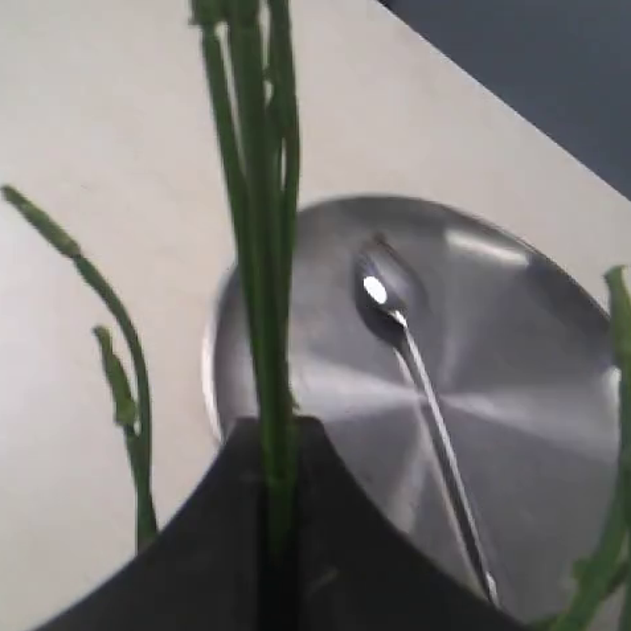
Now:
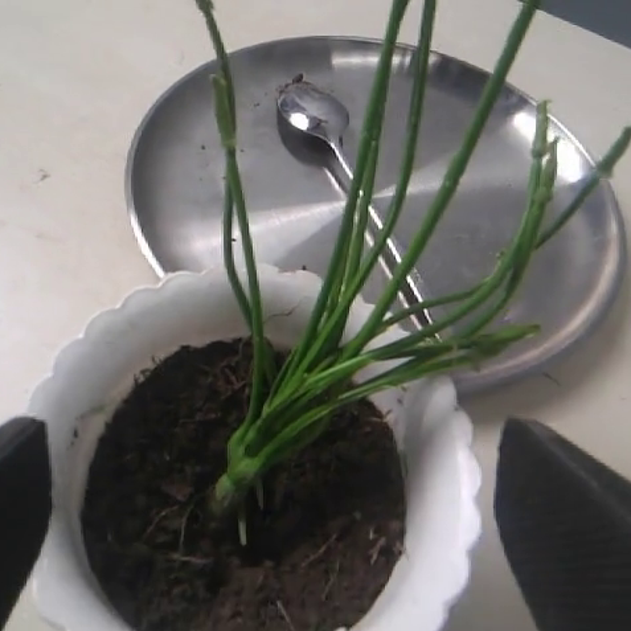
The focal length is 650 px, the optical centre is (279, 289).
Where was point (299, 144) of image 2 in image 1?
[373, 317]
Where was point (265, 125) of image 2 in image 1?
[342, 286]
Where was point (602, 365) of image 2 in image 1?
out of view
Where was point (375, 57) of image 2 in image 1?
[460, 230]
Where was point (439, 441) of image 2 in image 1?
out of view
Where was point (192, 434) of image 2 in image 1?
out of view
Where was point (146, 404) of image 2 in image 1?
out of view
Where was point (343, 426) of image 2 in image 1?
out of view
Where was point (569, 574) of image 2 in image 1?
on the gripper
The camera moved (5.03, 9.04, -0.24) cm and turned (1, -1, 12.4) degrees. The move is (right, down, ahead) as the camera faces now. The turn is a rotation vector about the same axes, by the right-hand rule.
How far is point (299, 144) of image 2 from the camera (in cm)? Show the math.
In image 1: (373, 317)
Lens distortion: small
Without the rotation = (373, 317) rotated by (-1, 1, -12.4) degrees = (390, 306)
Parallax in y = 306 - 144 = 162 px
Pixels from centre = 306 - 289 = 17 px
Depth = (focal length * move down - pixels from centre * move ahead) / parallax = (650 * 9.04 - 17 * (-0.24)) / 162 = (5876 - (-4.08)) / 162 = 5880.08 / 162 = 36.3 cm
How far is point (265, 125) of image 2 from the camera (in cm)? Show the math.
In image 1: (342, 286)
Lens distortion: small
Without the rotation = (342, 286) rotated by (-1, 1, -12.4) degrees = (352, 283)
Parallax in y = 283 - 125 = 158 px
Pixels from centre = 283 - 289 = -6 px
Depth = (focal length * move down - pixels from centre * move ahead) / parallax = (650 * 9.04 - (-6) * (-0.24)) / 158 = (5876 - 1.44) / 158 = 5874.56 / 158 = 37.2 cm
